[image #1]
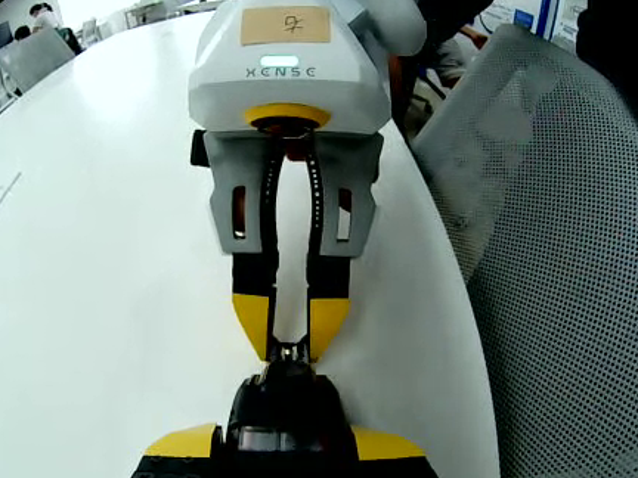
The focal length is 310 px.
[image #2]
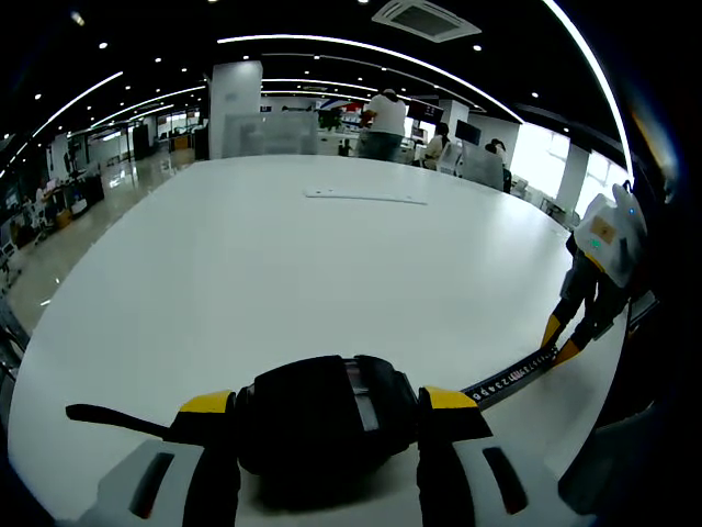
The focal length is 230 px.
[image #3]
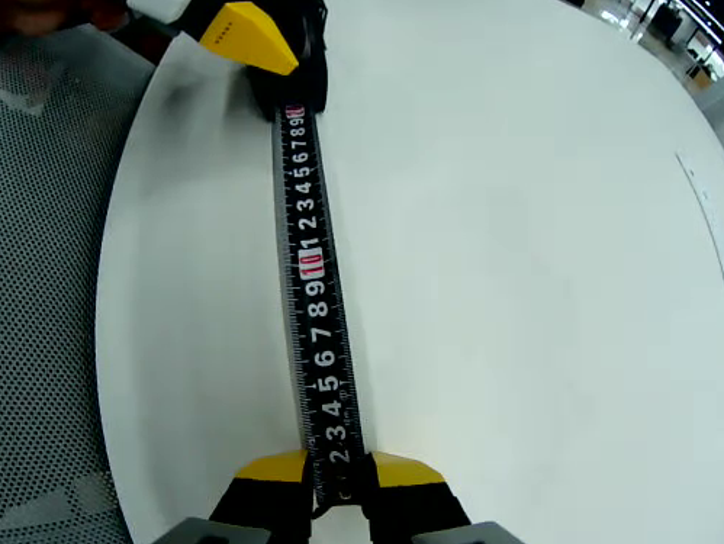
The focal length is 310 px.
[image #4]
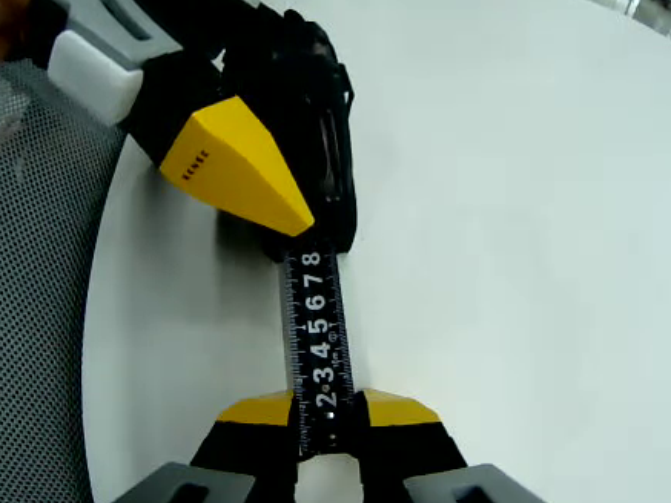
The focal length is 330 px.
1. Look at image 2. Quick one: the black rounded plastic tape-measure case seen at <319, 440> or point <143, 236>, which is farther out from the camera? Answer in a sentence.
Of point <143, 236> and the black rounded plastic tape-measure case seen at <319, 440>, the one with the larger depth is point <143, 236>.
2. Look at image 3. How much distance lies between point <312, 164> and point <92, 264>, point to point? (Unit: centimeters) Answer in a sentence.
In the real scene, point <312, 164> and point <92, 264> are separated by 16.4 centimeters, point to point.
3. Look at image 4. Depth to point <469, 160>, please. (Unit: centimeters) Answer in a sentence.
From the look of it, point <469, 160> is 17.5 centimeters from the camera.
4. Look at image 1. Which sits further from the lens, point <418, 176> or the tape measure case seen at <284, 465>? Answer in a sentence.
Between the tape measure case seen at <284, 465> and point <418, 176>, the greater distance from the camera belongs to point <418, 176>.
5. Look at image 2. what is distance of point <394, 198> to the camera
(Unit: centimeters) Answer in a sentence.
From the lens, point <394, 198> is about 53.8 centimeters away.
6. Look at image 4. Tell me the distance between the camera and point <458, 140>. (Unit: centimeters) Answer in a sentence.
Point <458, 140> lies at roughly 18.2 centimeters from the camera.
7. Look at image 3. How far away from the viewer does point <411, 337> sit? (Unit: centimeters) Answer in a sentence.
Seen from the camera, point <411, 337> lies at a depth of 13.5 centimeters.
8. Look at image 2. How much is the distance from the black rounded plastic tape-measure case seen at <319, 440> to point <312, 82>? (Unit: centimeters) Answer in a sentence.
The Euclidean distance from the black rounded plastic tape-measure case seen at <319, 440> to point <312, 82> measures 714.0 centimeters.
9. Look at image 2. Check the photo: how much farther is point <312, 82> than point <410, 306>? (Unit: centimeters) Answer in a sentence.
From the viewpoint, point <312, 82> is farther than point <410, 306> by approximately 442.2 centimeters.
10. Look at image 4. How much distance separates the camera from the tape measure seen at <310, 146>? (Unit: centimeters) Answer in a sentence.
The tape measure seen at <310, 146> appears at a camera distance of 10.3 centimeters.
